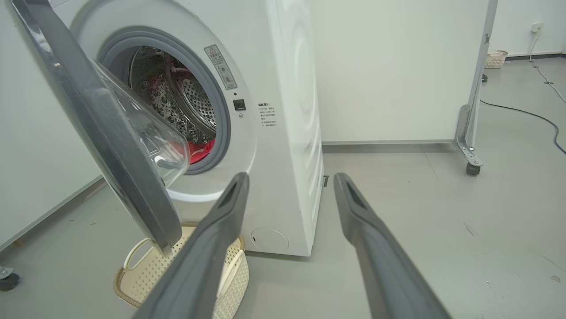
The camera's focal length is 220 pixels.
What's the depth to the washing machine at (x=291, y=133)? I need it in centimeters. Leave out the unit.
44.8
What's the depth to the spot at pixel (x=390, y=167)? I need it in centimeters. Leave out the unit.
101.5
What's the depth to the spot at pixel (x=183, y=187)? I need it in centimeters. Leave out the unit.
61.9
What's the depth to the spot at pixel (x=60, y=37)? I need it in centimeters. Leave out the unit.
20.6
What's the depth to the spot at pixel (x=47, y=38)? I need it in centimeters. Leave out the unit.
19.8
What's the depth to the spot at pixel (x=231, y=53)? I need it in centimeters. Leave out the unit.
37.5
